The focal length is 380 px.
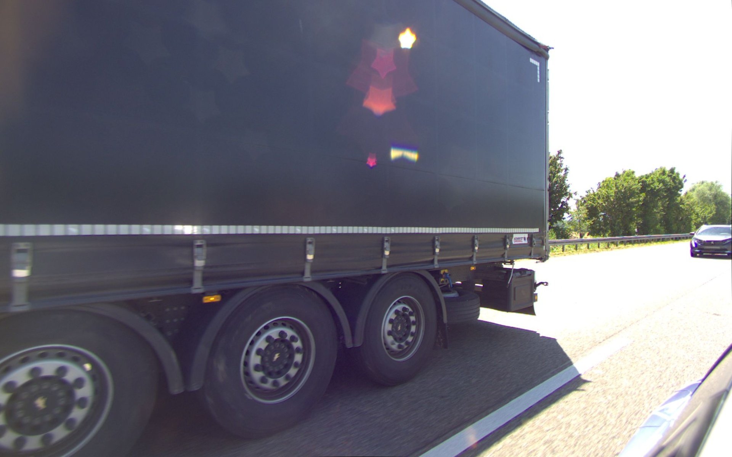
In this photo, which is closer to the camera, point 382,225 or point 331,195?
point 331,195

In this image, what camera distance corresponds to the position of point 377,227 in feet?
10.1

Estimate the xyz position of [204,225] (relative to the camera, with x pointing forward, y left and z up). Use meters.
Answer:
(2.19, 0.91, -0.01)

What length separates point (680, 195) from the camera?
54954 mm

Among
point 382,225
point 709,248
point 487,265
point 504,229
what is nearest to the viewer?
point 382,225

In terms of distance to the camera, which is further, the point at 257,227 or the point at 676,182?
the point at 676,182

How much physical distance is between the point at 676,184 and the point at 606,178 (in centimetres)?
1300

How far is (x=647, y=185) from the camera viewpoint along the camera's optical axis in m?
46.7

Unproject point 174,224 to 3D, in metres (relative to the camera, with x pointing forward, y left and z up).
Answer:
(2.07, 1.02, 0.00)

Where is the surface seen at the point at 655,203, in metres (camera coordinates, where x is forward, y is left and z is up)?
(45.62, -35.49, 2.44)

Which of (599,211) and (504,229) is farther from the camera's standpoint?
(599,211)

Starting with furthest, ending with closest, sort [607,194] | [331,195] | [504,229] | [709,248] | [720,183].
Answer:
1. [720,183]
2. [607,194]
3. [709,248]
4. [504,229]
5. [331,195]

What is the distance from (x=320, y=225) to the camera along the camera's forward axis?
8.92 ft

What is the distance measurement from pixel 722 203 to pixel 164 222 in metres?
108

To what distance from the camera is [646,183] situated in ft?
130

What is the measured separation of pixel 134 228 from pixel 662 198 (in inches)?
2332

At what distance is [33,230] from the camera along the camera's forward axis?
5.71 ft

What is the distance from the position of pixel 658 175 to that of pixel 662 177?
17.7 inches

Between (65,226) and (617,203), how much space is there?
47482mm

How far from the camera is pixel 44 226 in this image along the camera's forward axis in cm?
177

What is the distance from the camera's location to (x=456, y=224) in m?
3.88

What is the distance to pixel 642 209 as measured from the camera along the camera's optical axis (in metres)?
42.0

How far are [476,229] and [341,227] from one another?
1948 millimetres
